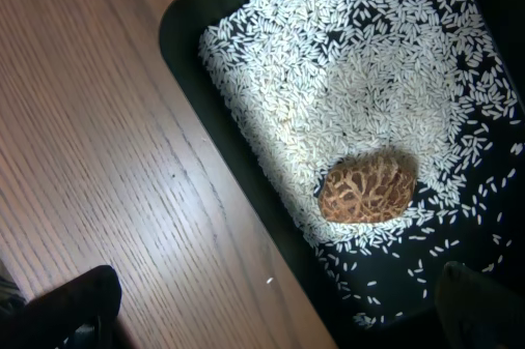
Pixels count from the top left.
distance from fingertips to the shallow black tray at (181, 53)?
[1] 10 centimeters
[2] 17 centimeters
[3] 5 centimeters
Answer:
[2] 17 centimeters
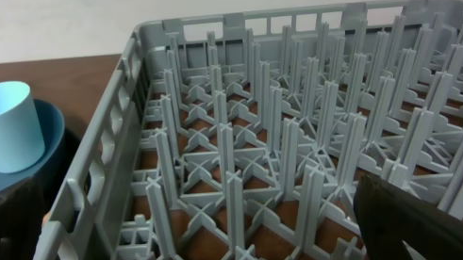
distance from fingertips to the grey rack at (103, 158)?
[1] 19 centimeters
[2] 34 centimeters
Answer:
[1] 19 centimeters
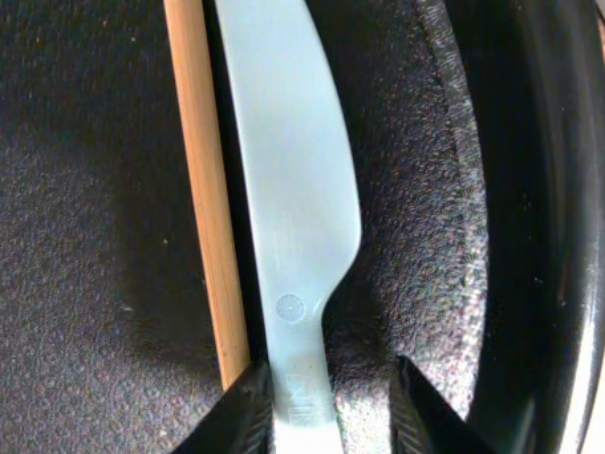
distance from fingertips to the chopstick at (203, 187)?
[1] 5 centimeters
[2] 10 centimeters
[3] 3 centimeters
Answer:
[1] 5 centimeters
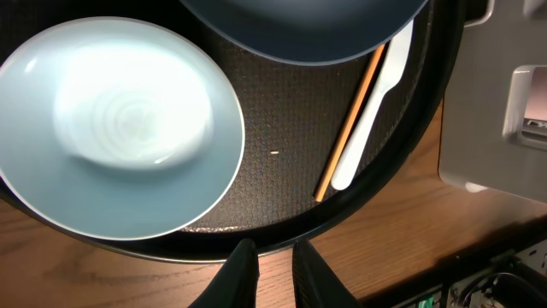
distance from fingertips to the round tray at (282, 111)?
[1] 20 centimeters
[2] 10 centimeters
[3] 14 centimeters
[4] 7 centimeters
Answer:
[3] 14 centimeters
